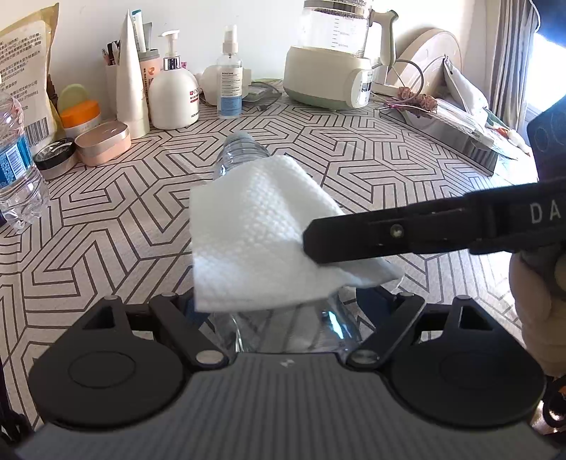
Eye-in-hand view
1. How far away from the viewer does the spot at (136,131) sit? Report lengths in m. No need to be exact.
0.32 meters
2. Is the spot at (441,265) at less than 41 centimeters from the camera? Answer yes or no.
yes
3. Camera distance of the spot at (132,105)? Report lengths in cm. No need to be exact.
29 centimeters
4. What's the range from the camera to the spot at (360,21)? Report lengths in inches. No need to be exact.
13 inches
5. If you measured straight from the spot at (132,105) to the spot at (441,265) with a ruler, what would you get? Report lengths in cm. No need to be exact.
41 centimeters
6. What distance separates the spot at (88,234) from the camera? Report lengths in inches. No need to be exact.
7 inches
